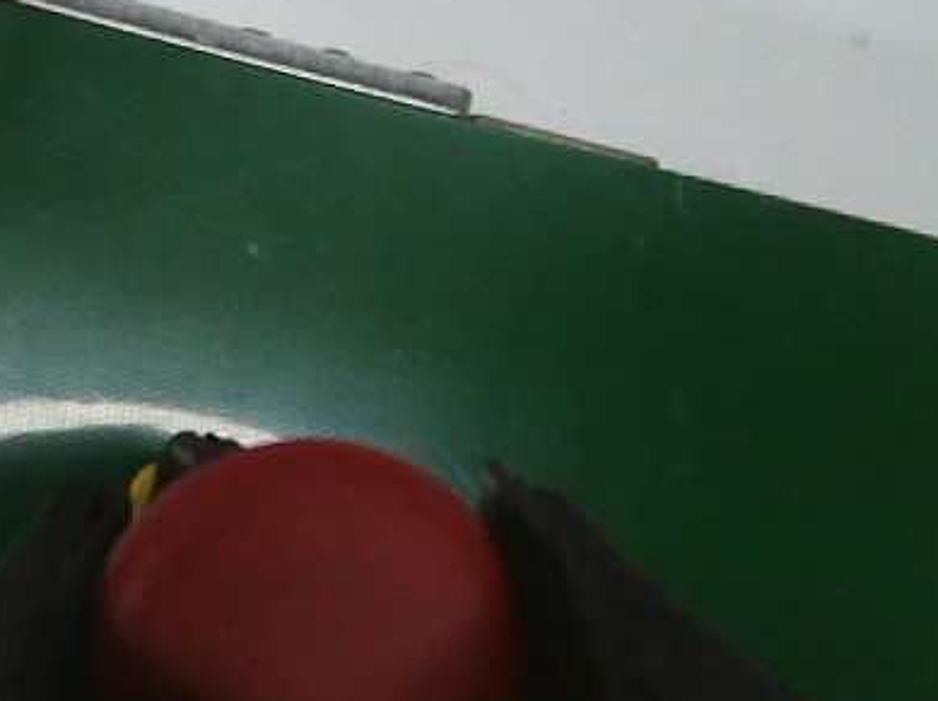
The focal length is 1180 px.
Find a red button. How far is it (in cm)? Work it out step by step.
Pixel: (309, 644)
Endpoints: (92, 695), (518, 671)
Span in the image = √((518 − 92)² + (695 − 671)²) = 427 px
Physical span ≈ 3.8 cm
Depth = focal length × physical span ÷ span in the image = 1180 × 3.8 ÷ 427 = 10.5 cm
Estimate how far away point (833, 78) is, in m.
0.279
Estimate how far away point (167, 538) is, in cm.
10.6
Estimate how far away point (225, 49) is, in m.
0.181
